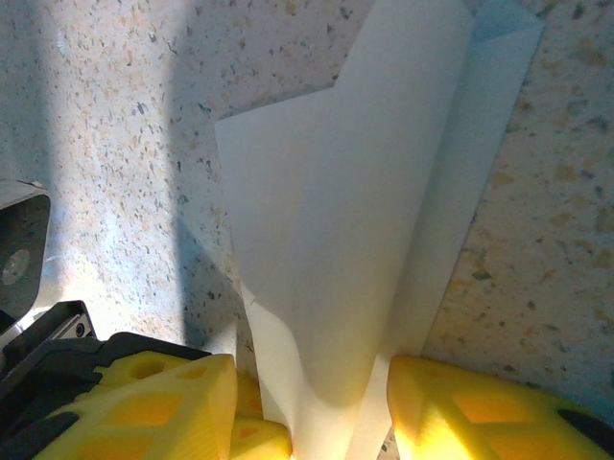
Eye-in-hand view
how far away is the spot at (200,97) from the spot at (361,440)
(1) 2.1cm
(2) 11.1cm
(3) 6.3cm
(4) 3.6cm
2
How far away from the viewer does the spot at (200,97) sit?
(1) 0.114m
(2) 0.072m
1
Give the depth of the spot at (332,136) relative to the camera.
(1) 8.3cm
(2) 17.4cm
1
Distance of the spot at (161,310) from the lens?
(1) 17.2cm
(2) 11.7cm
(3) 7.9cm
1
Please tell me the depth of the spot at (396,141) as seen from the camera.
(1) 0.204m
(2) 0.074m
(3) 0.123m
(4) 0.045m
2
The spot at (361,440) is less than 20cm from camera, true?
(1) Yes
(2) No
1
